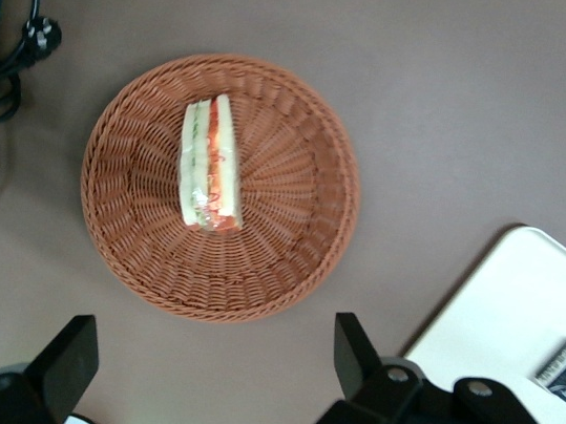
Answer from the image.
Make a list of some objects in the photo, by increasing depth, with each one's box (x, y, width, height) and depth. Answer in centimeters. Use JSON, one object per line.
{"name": "wrapped sandwich", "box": [180, 94, 62, 137], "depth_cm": 37.0}
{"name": "brown wicker basket", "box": [82, 55, 277, 267], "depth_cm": 47.0}

